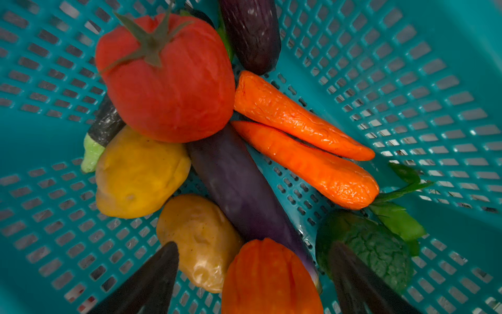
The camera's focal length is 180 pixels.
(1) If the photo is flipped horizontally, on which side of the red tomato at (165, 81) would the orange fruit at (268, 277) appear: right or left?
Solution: left
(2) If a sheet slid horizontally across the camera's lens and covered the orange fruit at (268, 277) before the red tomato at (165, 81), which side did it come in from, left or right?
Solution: right
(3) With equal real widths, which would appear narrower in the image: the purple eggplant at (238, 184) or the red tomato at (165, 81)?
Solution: the purple eggplant
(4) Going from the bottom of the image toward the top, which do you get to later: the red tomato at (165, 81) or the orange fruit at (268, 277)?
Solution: the red tomato
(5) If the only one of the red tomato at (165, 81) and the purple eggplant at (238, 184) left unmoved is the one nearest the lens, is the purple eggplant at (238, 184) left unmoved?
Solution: no
